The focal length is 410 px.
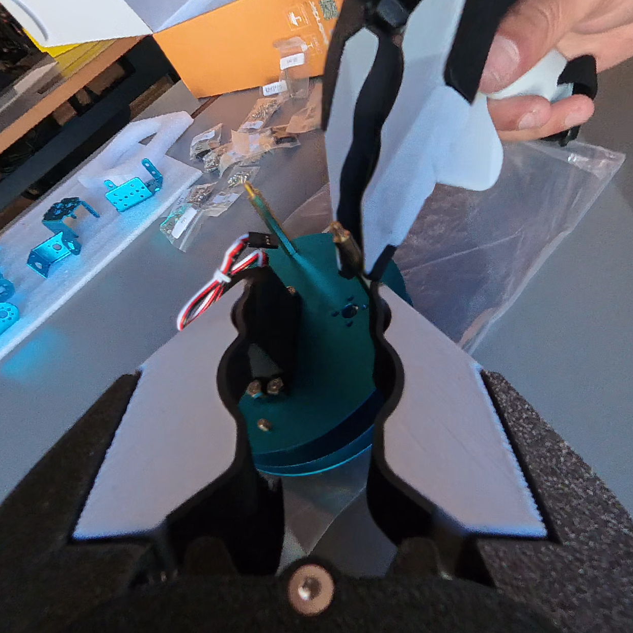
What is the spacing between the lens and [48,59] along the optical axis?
148.9 cm

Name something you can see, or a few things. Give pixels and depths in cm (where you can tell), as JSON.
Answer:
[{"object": "teal round disc", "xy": [319, 364], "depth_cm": 17.2}, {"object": "black servo", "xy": [269, 327], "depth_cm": 16.7}, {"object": "open orange box", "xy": [245, 41], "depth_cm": 44.7}, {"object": "white foam tray", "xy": [105, 235], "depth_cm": 42.7}, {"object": "clear plastic bag", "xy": [505, 237]}]

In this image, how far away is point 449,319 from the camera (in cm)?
20.9

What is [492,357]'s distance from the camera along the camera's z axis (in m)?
0.189

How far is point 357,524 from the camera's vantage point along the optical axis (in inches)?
6.72

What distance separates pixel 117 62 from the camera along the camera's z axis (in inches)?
47.85

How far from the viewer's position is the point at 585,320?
18.0 centimetres

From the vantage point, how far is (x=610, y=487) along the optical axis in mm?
143

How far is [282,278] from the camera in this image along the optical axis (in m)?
0.213

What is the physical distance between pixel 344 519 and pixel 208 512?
0.124m

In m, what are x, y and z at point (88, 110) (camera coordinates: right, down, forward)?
(-0.645, -0.584, 1.186)

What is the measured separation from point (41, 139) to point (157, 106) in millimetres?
767

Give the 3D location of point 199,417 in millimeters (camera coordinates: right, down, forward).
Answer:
(-23, 20, 81)

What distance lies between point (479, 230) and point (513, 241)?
2.1 centimetres

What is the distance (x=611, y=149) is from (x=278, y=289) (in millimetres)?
205
